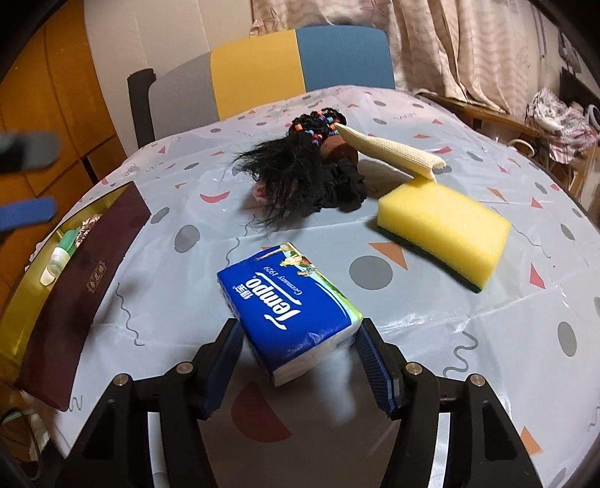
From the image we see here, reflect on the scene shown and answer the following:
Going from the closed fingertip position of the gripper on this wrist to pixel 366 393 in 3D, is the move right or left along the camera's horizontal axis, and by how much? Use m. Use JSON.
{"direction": "right", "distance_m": 0.033}

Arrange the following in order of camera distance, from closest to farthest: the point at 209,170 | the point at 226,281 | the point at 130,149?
the point at 226,281 < the point at 209,170 < the point at 130,149

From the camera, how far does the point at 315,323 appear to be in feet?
0.34

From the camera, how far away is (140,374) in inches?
4.42

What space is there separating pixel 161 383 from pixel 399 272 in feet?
0.50

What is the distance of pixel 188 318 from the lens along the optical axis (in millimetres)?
146

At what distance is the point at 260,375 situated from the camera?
111 millimetres

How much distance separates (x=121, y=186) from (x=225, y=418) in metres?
0.31

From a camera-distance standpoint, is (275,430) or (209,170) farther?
(209,170)

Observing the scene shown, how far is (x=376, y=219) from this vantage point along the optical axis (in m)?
0.20

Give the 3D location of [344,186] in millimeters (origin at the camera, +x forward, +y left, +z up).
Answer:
(192, -41, 66)

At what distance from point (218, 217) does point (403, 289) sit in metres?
0.19

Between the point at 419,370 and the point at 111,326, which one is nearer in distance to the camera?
the point at 419,370

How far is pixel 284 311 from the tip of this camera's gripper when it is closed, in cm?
2.6

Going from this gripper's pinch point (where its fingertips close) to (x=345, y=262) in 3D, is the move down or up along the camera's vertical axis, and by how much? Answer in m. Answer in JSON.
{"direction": "up", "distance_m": 0.036}

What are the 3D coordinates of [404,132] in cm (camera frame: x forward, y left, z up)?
(34.0, -19.3, 23.6)

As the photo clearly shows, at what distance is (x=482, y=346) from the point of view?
0.10 metres

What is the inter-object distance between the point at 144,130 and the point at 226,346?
4.498 feet

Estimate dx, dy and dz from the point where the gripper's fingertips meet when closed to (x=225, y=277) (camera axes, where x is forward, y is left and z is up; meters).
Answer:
(0.001, 0.044, 0.027)

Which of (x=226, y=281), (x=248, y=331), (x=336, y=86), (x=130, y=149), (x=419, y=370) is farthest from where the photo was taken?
(x=130, y=149)

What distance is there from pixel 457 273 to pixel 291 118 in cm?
55.1

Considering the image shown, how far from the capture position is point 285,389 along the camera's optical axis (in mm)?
105

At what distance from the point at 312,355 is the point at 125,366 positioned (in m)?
0.13

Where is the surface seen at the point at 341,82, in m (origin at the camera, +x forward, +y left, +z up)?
(0.703, -0.174, 0.718)

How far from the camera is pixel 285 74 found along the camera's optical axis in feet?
2.29

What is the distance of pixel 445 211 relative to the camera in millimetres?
145

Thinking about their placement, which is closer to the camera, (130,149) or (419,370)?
(419,370)
